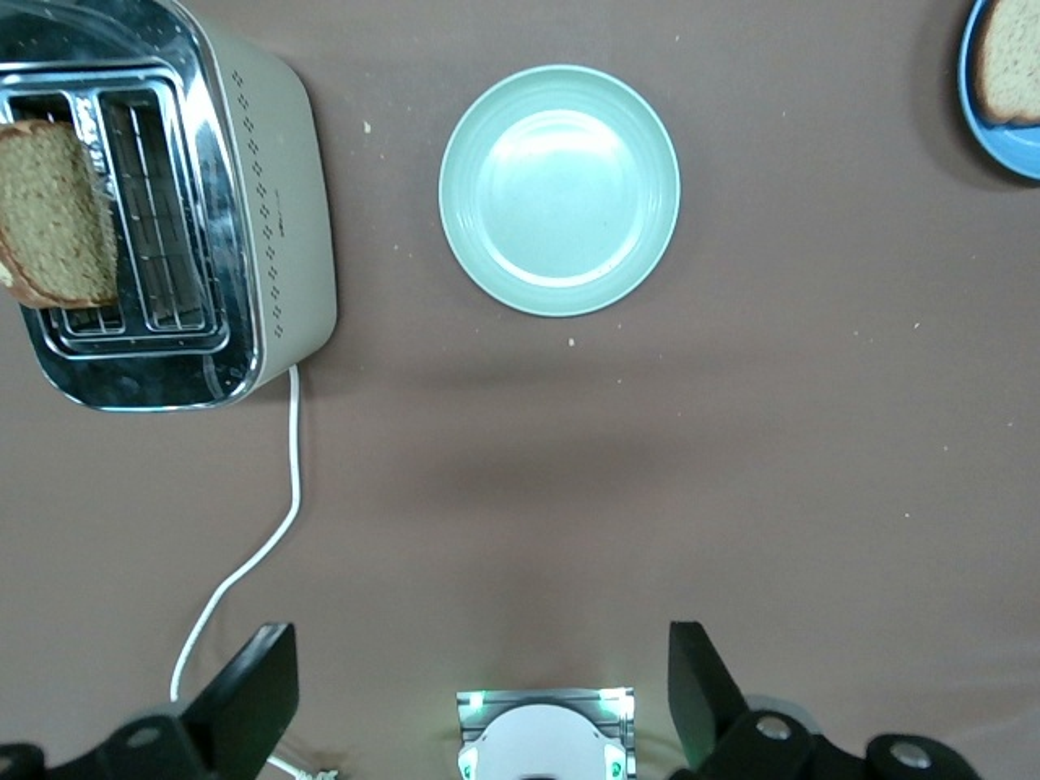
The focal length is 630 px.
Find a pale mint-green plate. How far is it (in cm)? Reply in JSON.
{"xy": [558, 190], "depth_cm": 53.5}
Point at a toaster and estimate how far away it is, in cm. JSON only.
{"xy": [278, 210], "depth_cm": 43.2}
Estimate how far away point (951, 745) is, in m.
0.708
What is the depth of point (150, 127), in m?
0.391
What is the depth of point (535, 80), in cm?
49.8
